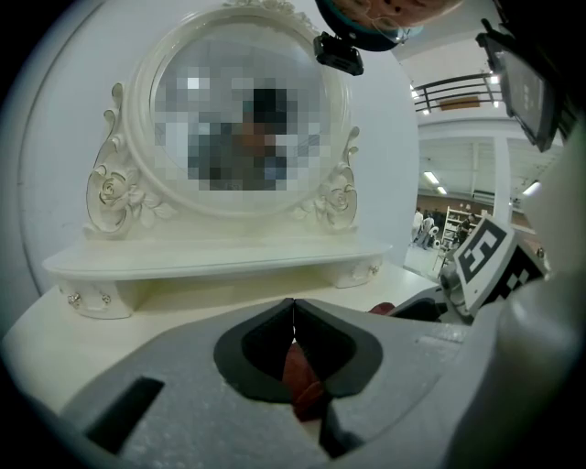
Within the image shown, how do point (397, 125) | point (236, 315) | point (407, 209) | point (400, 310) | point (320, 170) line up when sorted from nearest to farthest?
point (236, 315) → point (400, 310) → point (320, 170) → point (397, 125) → point (407, 209)

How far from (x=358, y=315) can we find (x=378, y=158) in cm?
60.1

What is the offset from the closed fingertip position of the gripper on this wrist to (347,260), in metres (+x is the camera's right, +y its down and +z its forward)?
(0.097, 0.003, 0.143)

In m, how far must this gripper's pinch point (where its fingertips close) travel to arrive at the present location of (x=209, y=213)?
0.234

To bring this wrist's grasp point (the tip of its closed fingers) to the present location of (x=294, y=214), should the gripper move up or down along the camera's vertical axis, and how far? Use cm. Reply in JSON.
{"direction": "up", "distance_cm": 9.4}

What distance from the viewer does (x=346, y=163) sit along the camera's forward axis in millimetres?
361

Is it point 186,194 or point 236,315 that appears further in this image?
point 186,194

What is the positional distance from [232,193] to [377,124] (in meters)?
0.605

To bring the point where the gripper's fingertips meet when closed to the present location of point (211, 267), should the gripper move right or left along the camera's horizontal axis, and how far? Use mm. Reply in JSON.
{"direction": "left", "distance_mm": 110}

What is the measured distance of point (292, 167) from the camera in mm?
308

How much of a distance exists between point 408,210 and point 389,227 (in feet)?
0.890

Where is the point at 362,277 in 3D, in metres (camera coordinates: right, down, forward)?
(0.171, 0.113, 0.311)

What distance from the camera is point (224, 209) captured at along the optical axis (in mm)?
253

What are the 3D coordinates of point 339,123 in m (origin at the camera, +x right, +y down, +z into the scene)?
(0.129, -0.302, 0.318)

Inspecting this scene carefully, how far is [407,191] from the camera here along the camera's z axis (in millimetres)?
657

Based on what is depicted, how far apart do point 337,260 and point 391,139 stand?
0.651 m

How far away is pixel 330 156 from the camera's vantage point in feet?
1.096

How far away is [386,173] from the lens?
1.674 ft

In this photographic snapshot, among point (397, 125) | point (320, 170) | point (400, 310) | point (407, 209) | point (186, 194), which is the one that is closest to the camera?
point (400, 310)

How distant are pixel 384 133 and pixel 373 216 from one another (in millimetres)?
367

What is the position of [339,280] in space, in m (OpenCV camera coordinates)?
(0.104, 0.111, 0.293)

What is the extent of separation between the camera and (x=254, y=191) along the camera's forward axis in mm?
279

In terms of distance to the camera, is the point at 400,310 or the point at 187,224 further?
the point at 187,224

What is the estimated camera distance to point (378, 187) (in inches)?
19.62

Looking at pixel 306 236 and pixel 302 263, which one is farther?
pixel 306 236

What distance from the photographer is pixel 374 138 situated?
426mm

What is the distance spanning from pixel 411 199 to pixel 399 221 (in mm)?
214
